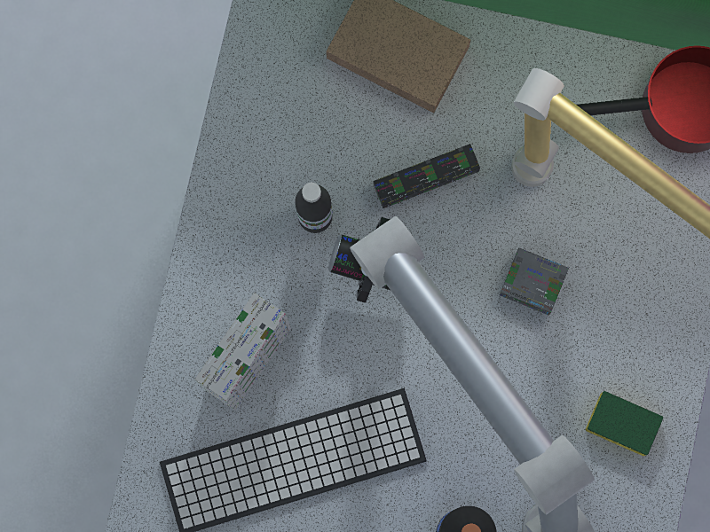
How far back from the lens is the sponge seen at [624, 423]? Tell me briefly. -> I'd say 10.7 ft.
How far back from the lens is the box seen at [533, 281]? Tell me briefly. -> I'd say 10.8 ft.
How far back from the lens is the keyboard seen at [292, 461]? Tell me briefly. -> I'd say 10.7 ft.
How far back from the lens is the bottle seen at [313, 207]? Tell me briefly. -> I'd say 10.4 ft.
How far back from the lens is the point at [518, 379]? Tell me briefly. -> I'd say 10.8 ft.
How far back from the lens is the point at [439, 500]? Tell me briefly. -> I'd say 10.7 ft.
